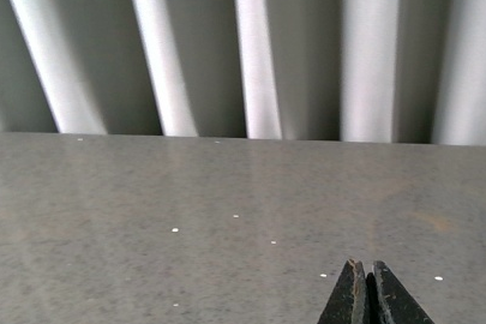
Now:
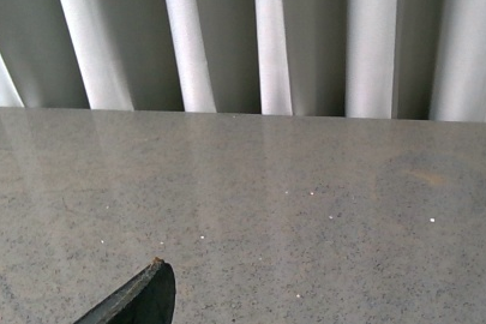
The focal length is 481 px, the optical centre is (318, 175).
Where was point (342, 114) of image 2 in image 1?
[337, 138]
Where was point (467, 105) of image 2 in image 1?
[475, 127]
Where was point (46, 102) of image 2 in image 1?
[9, 126]
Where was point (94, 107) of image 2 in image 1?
[62, 131]
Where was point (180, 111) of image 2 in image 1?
[158, 135]
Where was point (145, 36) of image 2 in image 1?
[116, 54]
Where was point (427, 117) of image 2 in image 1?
[431, 138]
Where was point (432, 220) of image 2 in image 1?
[439, 278]
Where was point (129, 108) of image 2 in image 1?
[101, 132]
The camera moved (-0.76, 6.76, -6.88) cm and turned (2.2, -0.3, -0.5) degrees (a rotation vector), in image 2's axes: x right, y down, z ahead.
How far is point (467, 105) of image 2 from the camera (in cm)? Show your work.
In image 1: (475, 127)
Lens distortion: small
Corrected for the turn = (475, 127) rotated by (-2.2, 0.3, 0.5) degrees = (478, 147)
Disparity in y = 147 - 105 = 42 px
Pixels from centre = 147 - 175 = -28 px
Depth = (focal length * move down - pixels from centre * move ahead) / disparity = (481 * 6.76 - (-28) * (-6.88)) / 42 = (3251.56 - 192.64) / 42 = 3058.92 / 42 = 72.8 cm
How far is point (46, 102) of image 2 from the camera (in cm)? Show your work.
In image 1: (9, 126)
Lens distortion: small
Corrected for the turn = (9, 126) rotated by (-2.2, 0.3, 0.5) degrees = (14, 142)
Disparity in y = 142 - 102 = 40 px
Pixels from centre = 142 - 175 = -33 px
Depth = (focal length * move down - pixels from centre * move ahead) / disparity = (481 * 6.76 - (-33) * (-6.88)) / 40 = (3251.56 - 227.04) / 40 = 3024.52 / 40 = 75.6 cm
